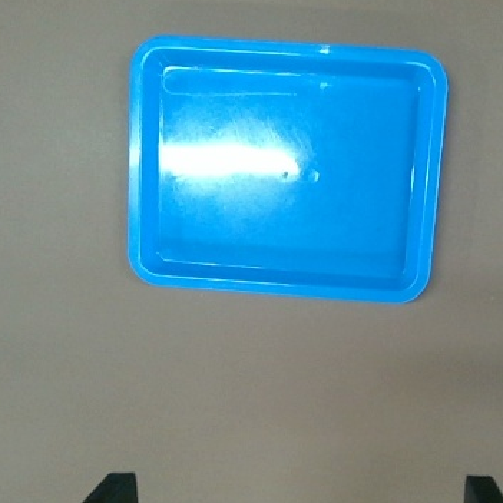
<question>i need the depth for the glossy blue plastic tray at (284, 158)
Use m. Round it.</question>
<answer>Around 0.62 m.</answer>
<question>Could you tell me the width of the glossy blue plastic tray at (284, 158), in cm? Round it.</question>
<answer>Around 33 cm.</answer>
